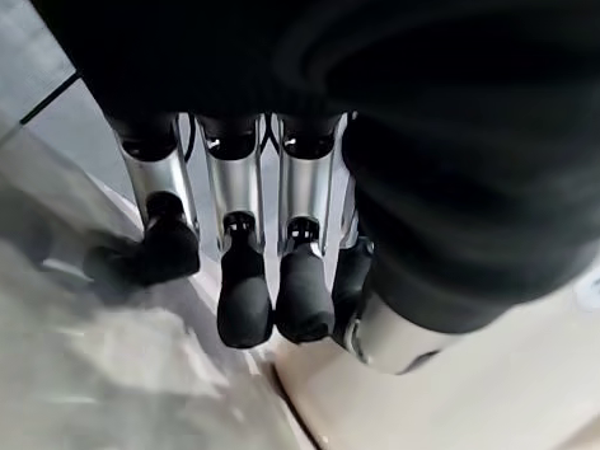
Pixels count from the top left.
**What's the camera depth reading for the spot at (156, 394) in centimeters? Number only.**
8.5

**Would you say the spot at (506, 359) lies more than 20 cm from where the camera is?**
nope

**how far away is the spot at (531, 409) from the camera in this shot
In centimeters, please. Number only.**
16.6

**Would the spot at (223, 61) be more than 15 cm from the camera in this shot?**
nope

**I'd like to know the distance between the spot at (399, 268) and the spot at (506, 359). In centimeters, please. Number only.**
12.5

**distance camera the spot at (95, 421)
In centimeters, please. Number only.**
6.3

**Now find how far the spot at (454, 379) is from the spot at (223, 61). In centimeters, please. Number only.**
15.9

